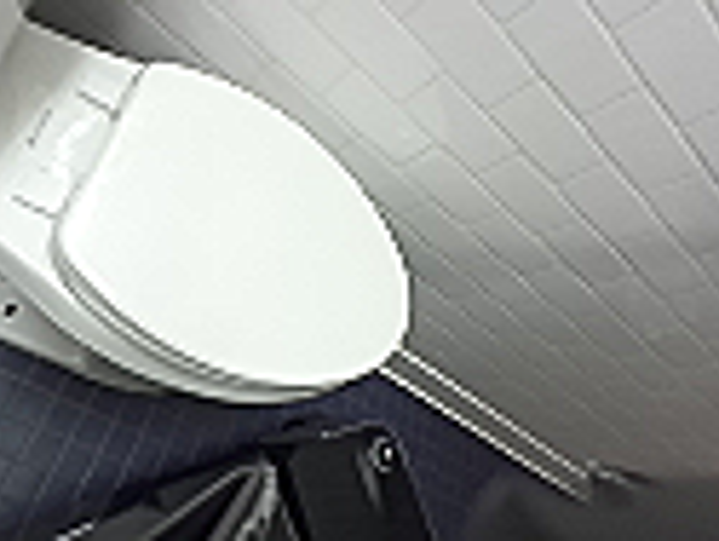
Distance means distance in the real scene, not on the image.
the spot at pixel x=698, y=325 / the spot at pixel x=163, y=112 distance: 92.5 centimeters
the spot at pixel x=181, y=112 / the spot at pixel x=635, y=141 distance: 55.1 centimeters
the spot at pixel x=532, y=446 / the spot at pixel x=451, y=359 distance: 51.6 centimeters
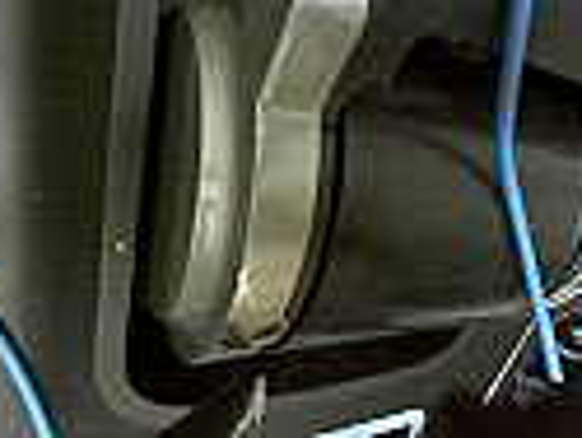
the spot at pixel x=561, y=53 / the spot at pixel x=579, y=239 distance: 8.0 centimeters
the spot at pixel x=128, y=170 / the spot at pixel x=435, y=286 distance: 10.3 centimeters
the spot at pixel x=356, y=39 / the spot at pixel x=509, y=76 distance: 4.6 centimeters
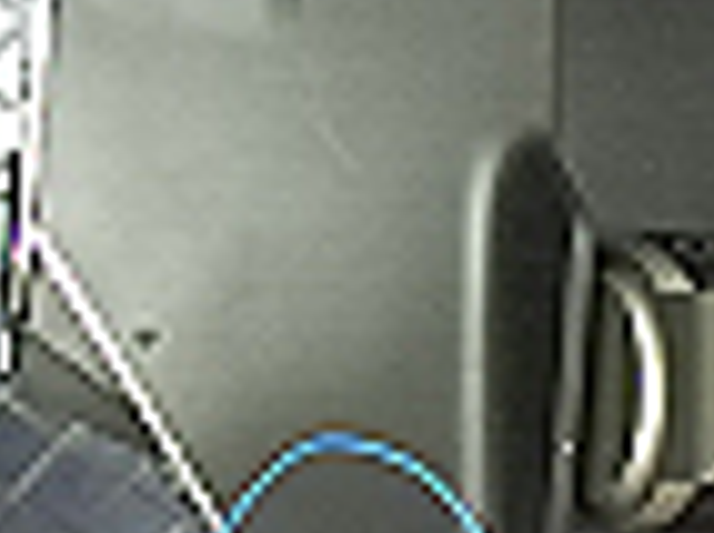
the spot at pixel x=548, y=437 / the spot at pixel x=487, y=5 distance: 20.8 centimeters
the spot at pixel x=155, y=15 / the spot at pixel x=507, y=125 distance: 16.1 centimeters
the spot at pixel x=186, y=75 / the spot at pixel x=558, y=256 distance: 17.6 centimeters
